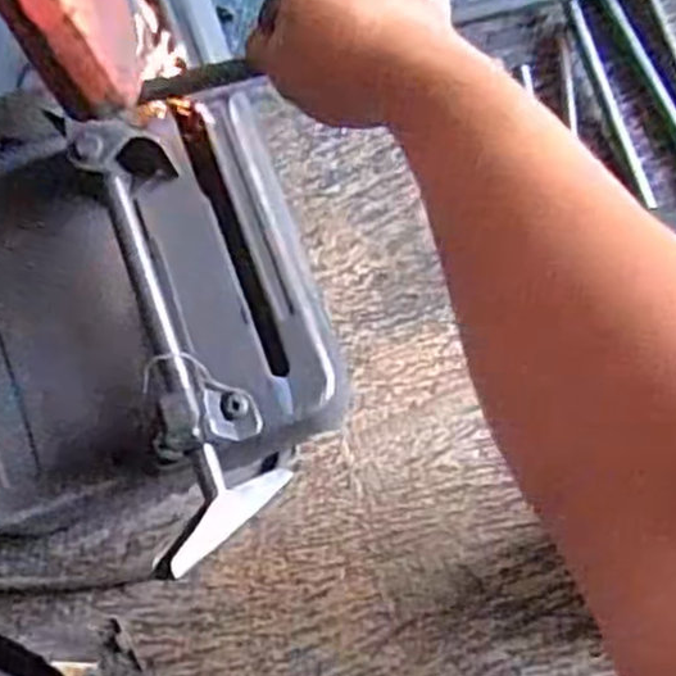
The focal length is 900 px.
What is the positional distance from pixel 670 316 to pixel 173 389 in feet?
1.176

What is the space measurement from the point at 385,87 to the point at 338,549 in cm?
37.4

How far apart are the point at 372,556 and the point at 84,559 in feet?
0.686

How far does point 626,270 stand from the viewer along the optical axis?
0.874 feet

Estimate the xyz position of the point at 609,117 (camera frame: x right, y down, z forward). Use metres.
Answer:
(0.205, -0.166, 0.673)

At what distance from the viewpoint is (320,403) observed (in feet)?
1.943

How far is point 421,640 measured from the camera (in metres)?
0.623

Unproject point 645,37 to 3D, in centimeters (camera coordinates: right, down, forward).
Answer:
(23.5, -22.9, 68.5)

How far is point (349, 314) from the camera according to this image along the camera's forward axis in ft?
2.193

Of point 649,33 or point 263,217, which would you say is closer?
point 263,217

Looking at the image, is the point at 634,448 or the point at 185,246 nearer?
the point at 634,448

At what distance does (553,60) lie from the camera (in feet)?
2.250

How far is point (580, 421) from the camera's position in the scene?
10.46 inches

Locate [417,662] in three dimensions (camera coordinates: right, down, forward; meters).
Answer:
(0.056, 0.228, 0.621)

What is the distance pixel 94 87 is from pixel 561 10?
484 mm

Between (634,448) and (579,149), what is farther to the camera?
(579,149)

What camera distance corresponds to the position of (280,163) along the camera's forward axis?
0.692 metres

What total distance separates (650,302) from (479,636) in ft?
1.401

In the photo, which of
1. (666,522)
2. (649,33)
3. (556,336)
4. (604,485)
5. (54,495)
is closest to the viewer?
(666,522)

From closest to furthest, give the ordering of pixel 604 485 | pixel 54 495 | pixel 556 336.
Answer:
pixel 604 485 → pixel 556 336 → pixel 54 495

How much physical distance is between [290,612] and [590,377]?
1.404 feet

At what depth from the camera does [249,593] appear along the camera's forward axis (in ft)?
2.098

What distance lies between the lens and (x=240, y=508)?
54.3 centimetres
